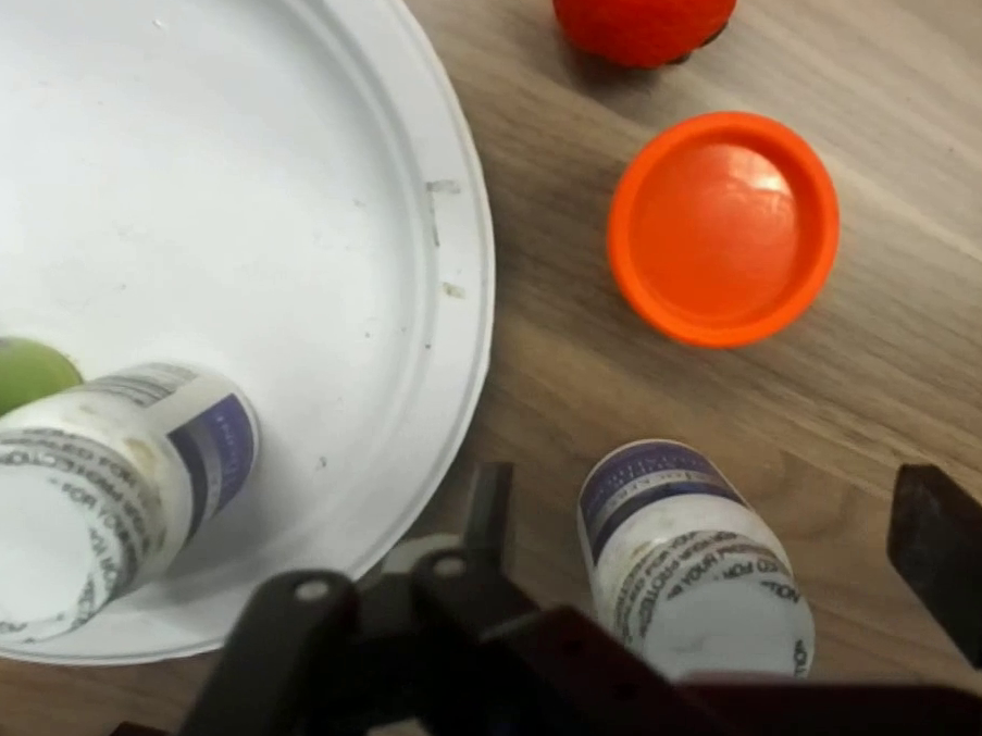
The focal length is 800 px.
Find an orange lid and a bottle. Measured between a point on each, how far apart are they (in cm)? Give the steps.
Orange lid: at (725, 206), depth ≈ 17.8 cm
Bottle: at (54, 515), depth ≈ 14.9 cm
Offset in the image plane ≈ 14.6 cm
Depth offset = 17.8 − 14.9 = 2.9 cm
Straight-line distance = √(offset in the image plane² + depth offset²) = √(14.6² + 2.9²) = 14.9 cm
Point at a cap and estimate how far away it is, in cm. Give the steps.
Position in the image: (15, 534)
Opposite edges: (18, 444), (22, 641)
Size in the image = √((22 − 18)² + (641 − 444)²) = 197 px
Actual size ≈ 3.9 cm
Depth = focal length × actual size ÷ size in the image = 800 × 3.9 ÷ 197 = 15.8 cm
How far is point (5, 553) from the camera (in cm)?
15.0
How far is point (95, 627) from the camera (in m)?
0.223
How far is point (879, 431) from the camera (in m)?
0.244
